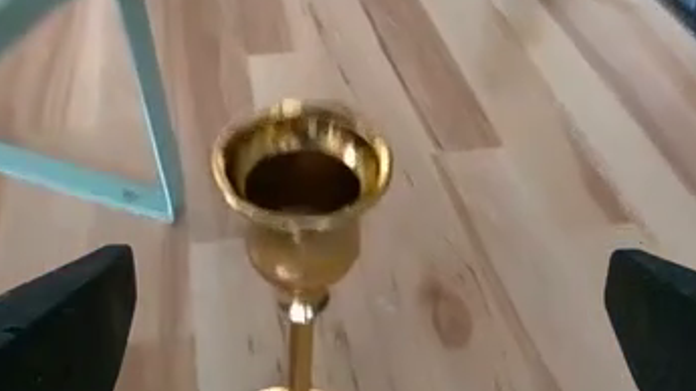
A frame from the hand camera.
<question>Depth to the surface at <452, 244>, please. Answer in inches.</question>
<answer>12.5 in</answer>
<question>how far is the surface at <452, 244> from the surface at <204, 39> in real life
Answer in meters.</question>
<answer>0.214 m</answer>
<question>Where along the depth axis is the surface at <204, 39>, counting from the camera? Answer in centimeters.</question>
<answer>41.7 cm</answer>
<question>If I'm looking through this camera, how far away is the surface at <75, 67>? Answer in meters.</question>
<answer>0.386 m</answer>
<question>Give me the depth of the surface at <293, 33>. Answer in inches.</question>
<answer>16.9 in</answer>
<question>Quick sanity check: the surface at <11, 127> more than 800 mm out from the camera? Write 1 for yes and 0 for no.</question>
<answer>0</answer>
